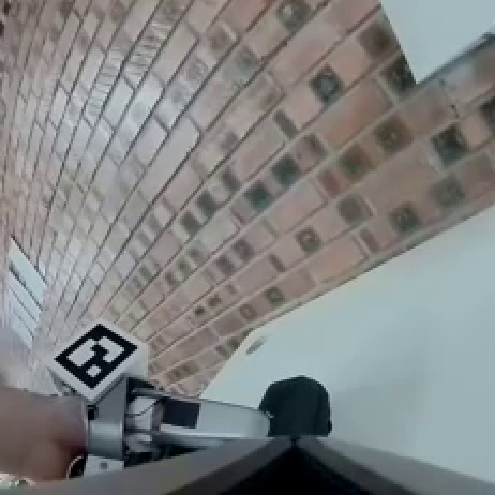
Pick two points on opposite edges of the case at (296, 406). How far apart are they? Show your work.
Real size ~ 5.6 cm
Opposite edges: (260, 406), (328, 406)
Size in the image = 328 - 260 = 68 px
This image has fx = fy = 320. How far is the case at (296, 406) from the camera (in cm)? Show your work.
Distance from the camera = focal length * real size / size in the image = 320 * 5.6 / 68 = 26.4 cm
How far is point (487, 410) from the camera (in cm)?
18.5
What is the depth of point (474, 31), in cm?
19.6
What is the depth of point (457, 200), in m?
0.449
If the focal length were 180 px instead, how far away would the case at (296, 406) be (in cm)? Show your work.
Distance from the camera = focal length * real size / size in the image = 180 * 5.6 / 68 = 14.8 cm
